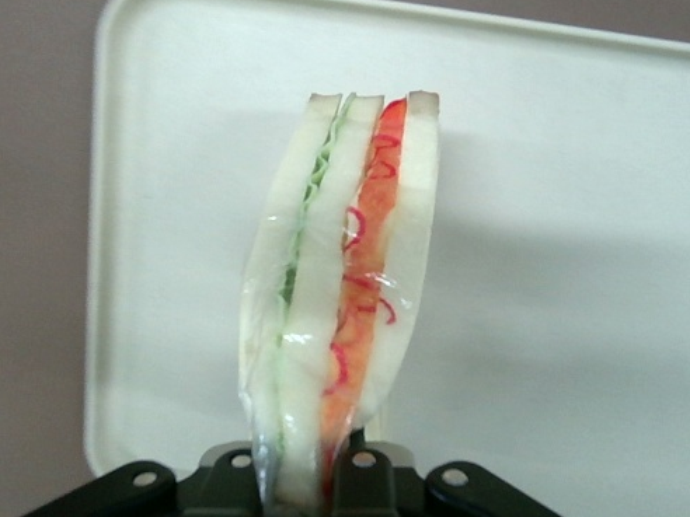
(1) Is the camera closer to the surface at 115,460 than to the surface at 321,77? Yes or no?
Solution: No
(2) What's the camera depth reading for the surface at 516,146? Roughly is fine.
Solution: It's roughly 10in from the lens.
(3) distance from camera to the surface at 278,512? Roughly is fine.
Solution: 5in or so.
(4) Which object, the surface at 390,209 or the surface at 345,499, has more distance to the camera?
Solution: the surface at 390,209
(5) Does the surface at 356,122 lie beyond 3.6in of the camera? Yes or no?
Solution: Yes
